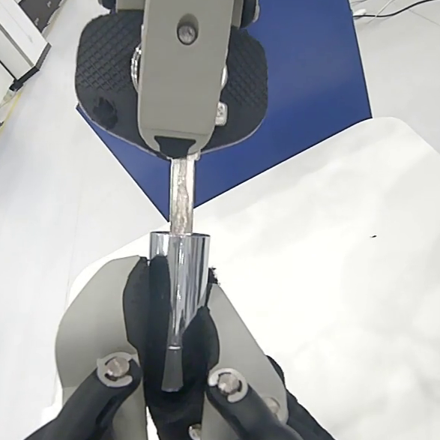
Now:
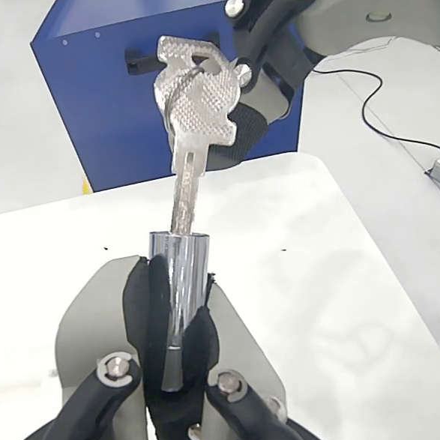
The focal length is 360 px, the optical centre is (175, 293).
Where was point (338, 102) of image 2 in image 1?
[417, 40]
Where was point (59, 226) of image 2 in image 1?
hidden
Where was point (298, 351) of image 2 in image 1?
[410, 353]
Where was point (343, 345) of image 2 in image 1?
out of view
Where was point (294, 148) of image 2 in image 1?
[367, 114]
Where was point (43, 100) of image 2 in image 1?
hidden
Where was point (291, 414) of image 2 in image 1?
[413, 430]
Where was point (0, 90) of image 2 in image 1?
[81, 145]
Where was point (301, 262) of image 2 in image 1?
[396, 245]
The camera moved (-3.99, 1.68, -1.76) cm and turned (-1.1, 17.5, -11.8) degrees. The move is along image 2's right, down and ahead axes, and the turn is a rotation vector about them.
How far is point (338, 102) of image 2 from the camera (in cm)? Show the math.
In image 1: (417, 40)
Lens distortion: too large to triangulate
Depth by eye ≈ 173.5 cm
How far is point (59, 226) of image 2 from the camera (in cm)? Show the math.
In image 1: hidden, so can't triangulate
Depth by eye ≈ 58.5 cm
